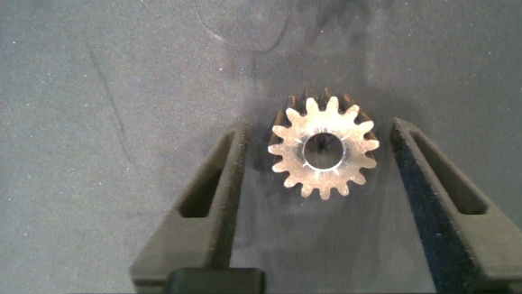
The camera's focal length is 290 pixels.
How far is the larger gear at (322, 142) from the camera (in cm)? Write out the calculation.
True size ≈ 3.5 cm
Endpoints: (312, 97), (332, 186)
Size in pixels = √((332 − 312)² + (186 − 97)²) = 91 px
Depth = focal length × true size / size in pixels = 290 × 3.5 / 91 = 11.2 cm
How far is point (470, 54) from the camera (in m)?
0.119
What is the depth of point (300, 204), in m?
0.147
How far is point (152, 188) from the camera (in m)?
0.146
